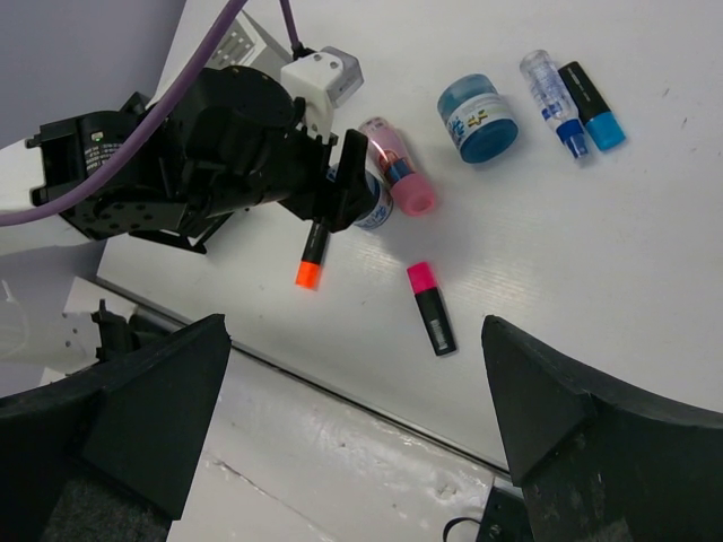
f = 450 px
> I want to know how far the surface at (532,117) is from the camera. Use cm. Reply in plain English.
The estimated depth of the surface at (532,117) from the camera is 48.5 cm.
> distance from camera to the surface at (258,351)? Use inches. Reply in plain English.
The depth of the surface at (258,351) is 23.9 in.
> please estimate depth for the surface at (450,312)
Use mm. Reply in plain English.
The surface at (450,312) is at a depth of 492 mm.
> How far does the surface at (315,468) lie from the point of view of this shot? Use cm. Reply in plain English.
The surface at (315,468) appears at a camera distance of 53.2 cm.
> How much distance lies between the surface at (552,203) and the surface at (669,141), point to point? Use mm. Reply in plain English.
The 3D distance between the surface at (552,203) and the surface at (669,141) comes to 118 mm.
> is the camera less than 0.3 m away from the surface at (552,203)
No.
